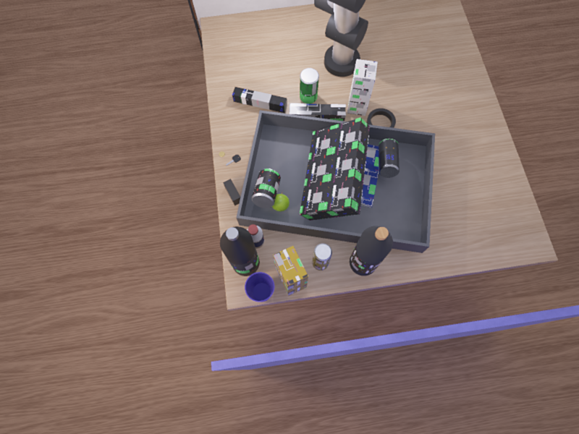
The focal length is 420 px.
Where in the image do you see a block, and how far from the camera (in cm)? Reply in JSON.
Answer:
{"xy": [232, 192], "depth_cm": 136.8}

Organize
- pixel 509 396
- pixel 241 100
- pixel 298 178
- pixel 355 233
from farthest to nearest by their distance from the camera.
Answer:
1. pixel 509 396
2. pixel 241 100
3. pixel 298 178
4. pixel 355 233

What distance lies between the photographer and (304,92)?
1469 mm

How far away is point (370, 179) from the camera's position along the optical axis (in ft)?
4.615

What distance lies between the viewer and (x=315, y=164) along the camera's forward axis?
54.02 inches

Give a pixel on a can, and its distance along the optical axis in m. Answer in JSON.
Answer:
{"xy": [265, 188], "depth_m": 1.291}

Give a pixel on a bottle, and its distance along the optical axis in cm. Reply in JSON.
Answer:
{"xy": [239, 250], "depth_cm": 108.2}

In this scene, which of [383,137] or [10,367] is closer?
[383,137]

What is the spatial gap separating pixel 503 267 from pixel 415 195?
354 millimetres

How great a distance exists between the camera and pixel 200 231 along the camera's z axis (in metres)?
2.022

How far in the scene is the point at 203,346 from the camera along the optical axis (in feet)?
6.031

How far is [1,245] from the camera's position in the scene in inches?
79.16

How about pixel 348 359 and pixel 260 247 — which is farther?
pixel 348 359

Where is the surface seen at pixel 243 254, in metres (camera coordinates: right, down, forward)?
(-0.121, 0.098, 1.095)

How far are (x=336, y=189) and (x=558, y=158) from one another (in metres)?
1.518

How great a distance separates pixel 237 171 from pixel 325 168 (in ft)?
1.033

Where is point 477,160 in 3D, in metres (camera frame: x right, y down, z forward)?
(0.652, -0.197, 1.444)

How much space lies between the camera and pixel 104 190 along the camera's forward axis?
2103 millimetres

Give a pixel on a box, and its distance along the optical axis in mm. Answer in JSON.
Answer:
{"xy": [260, 100], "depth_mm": 1488}

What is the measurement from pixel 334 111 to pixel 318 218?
406mm

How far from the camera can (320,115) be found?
147.3cm
